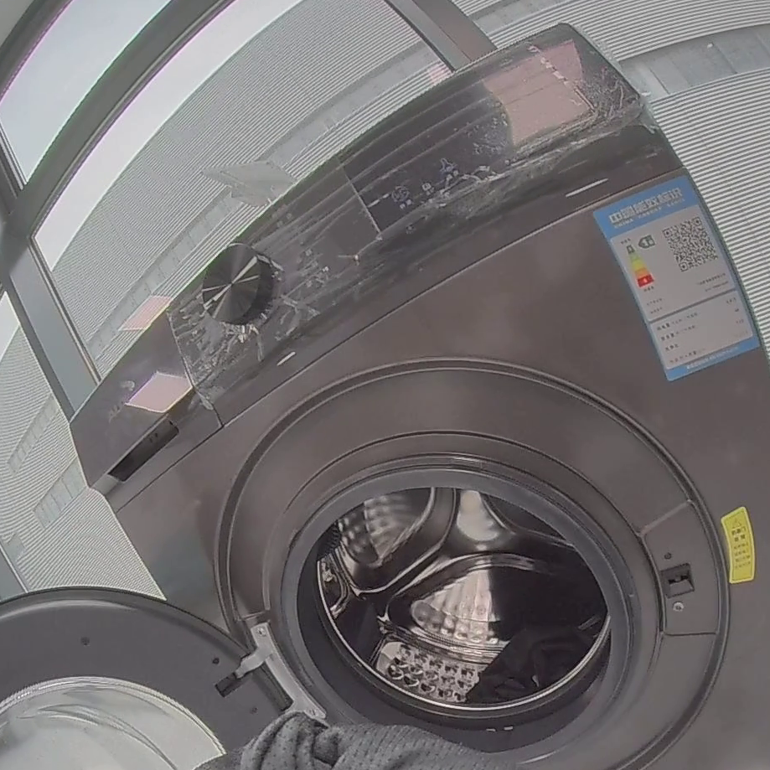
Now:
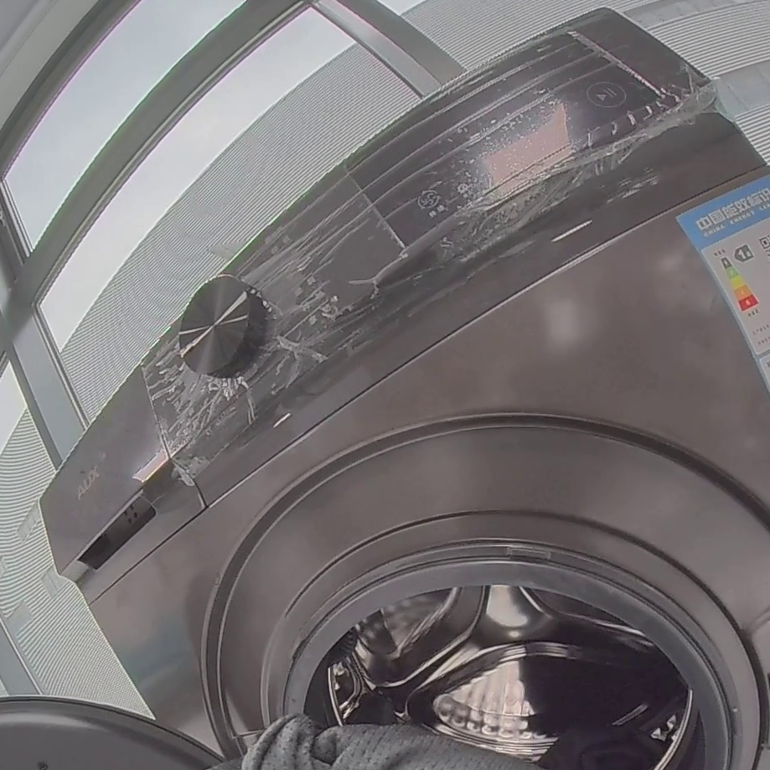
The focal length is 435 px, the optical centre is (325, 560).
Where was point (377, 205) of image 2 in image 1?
[361, 195]
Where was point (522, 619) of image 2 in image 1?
[490, 535]
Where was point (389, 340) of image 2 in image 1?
[368, 301]
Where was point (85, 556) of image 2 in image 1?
[114, 471]
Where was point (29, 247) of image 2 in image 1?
[23, 179]
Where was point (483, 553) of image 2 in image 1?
[436, 462]
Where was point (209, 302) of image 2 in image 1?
[228, 264]
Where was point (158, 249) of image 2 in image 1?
[155, 178]
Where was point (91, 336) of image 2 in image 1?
[81, 257]
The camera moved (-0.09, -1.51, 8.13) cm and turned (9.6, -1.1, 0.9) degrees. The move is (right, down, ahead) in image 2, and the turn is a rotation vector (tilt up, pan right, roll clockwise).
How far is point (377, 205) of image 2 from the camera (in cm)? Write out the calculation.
Same point in image 1: (361, 195)
Lens distortion: too large to triangulate
Estimated depth: about 18.0 cm
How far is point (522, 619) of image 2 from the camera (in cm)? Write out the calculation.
Same point in image 1: (490, 535)
Lens distortion: too large to triangulate
Estimated depth: about 50.9 cm
